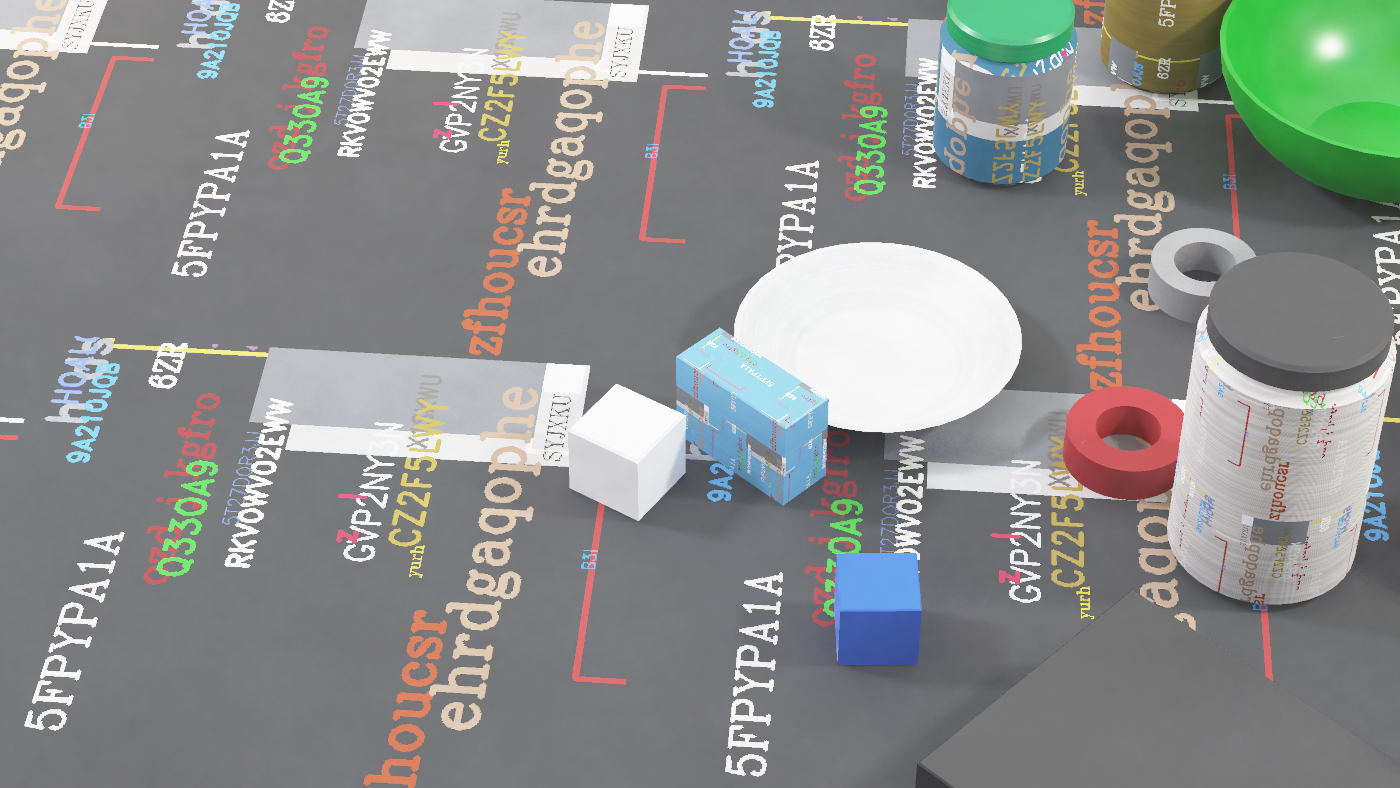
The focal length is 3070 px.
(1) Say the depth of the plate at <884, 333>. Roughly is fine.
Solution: Maybe 1.6 meters.
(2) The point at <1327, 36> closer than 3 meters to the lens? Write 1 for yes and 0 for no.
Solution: 1
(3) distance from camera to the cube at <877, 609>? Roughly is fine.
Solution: Approximately 1.4 meters.
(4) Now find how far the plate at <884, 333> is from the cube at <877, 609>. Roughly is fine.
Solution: 0.2 meters
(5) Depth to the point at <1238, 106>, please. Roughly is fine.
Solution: About 1.6 meters from the camera.
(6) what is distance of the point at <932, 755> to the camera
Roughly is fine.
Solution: I'd estimate 1.3 meters.
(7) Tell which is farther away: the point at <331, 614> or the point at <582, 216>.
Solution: It's the point at <582, 216>.
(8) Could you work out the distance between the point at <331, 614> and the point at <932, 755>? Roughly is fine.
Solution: It comes to 0.3 meters.
